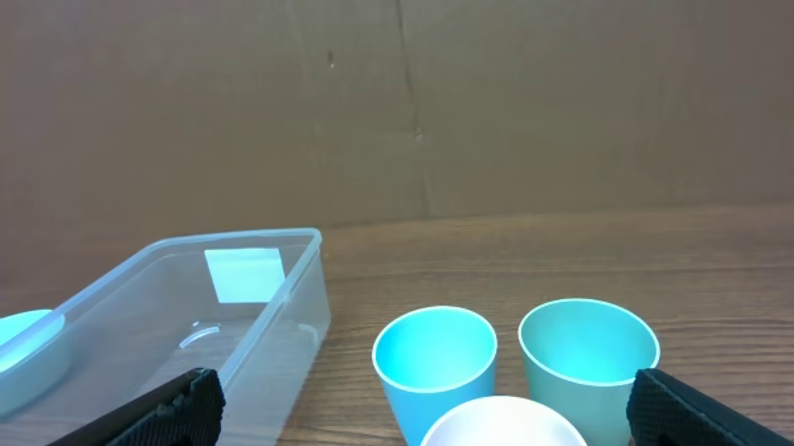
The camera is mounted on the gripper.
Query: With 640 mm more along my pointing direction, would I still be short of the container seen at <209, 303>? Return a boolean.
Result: False
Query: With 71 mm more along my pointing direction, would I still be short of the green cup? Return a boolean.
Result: True
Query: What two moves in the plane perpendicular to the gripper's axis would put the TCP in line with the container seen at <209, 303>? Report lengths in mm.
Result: left 226, down 184
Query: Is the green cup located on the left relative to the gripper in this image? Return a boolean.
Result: False
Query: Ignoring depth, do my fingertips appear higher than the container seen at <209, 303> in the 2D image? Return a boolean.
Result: False
